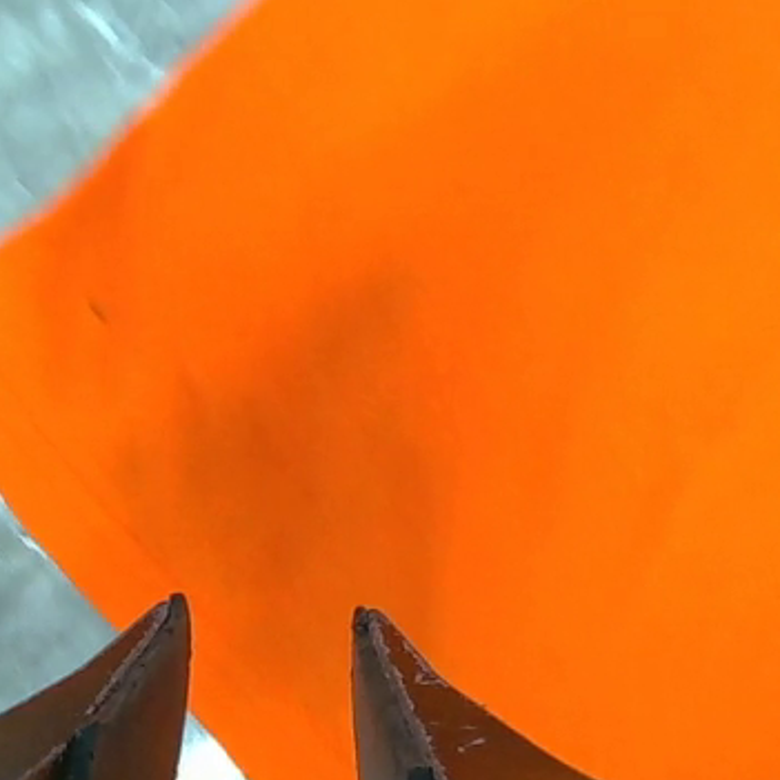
1. How far must the jaws travel forward to reach the level of the orange cloth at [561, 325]? Answer in millimetres. Format: JSON
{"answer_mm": 103}
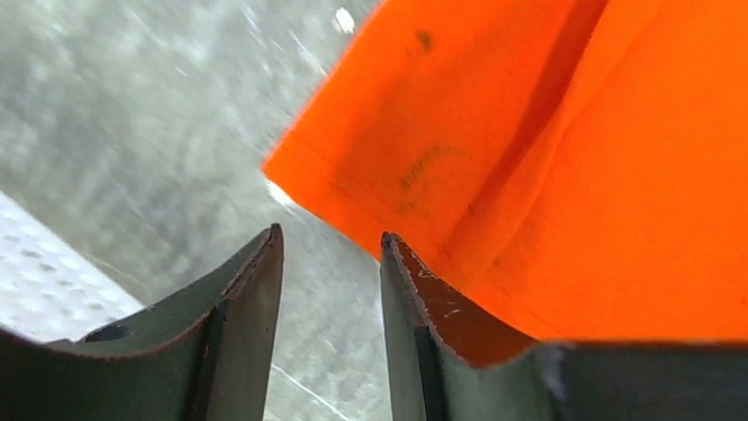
2. How far must the jaws travel forward to reach the level of the orange cloth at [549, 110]? Answer in millimetres. Format: JSON
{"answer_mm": 61}
